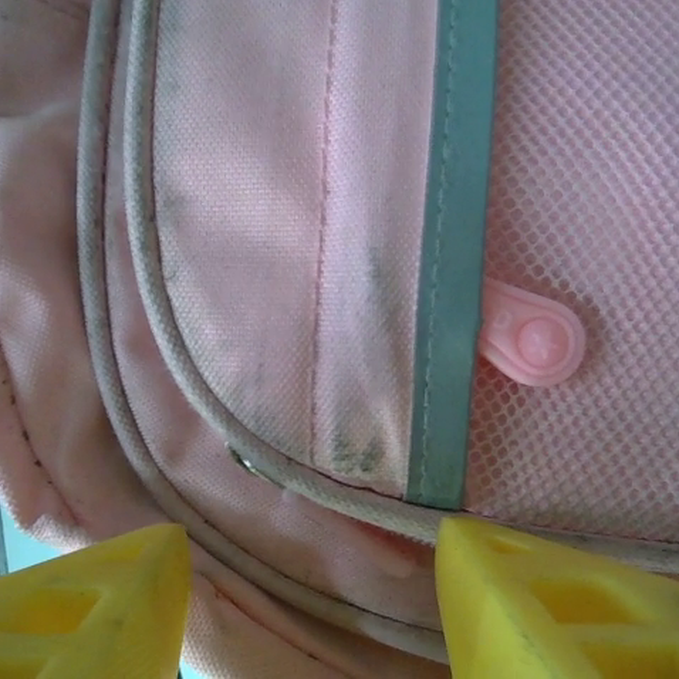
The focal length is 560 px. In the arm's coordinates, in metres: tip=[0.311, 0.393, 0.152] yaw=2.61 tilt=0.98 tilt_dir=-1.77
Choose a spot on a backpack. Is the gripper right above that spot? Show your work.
Backpack: at (205, 249)
Spot straight below the gripper: (332, 555)
Error right in the image ≈ -0.013 m
Error up in the image ≈ 0.055 m
Image right, in the arm's axes = (cos(yaw), sin(yaw)) = (cos(2.61), sin(2.61)) = (-0.862, 0.507)
Image up, in the arm's axes = (-sin(yaw), cos(yaw)) = (-0.507, -0.862)
Move = error right * image right + error up * image up = -0.013 * (-0.862, 0.507) + 0.055 * (-0.507, -0.862) = (-0.017, -0.054) m
Goal = tip + move = (0.311, 0.393) + (-0.017, -0.054) = (0.294, 0.339) m
Distance to move = sqrt((-0.017)^2 + (-0.054)^2) = 0.057 m
Lined up (within 0.02 m)? 0.057 >= 0.02, so no
